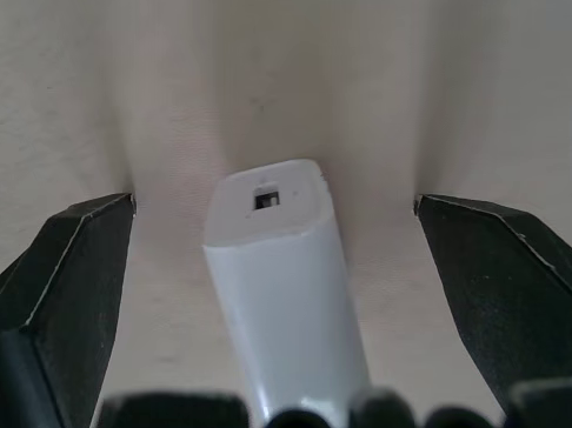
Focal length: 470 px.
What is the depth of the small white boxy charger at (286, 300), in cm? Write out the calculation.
Physical size ≈ 2.3 cm
Edges: (223, 314), (348, 287)
Size in the image = √((348 − 223)² + (314 − 287)²) = 128 px
Distance = focal length × physical size / size in the image = 470 × 2.3 / 128 = 8.4 cm
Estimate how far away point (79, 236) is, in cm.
7.2
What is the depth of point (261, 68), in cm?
9.8
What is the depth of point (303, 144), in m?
0.103
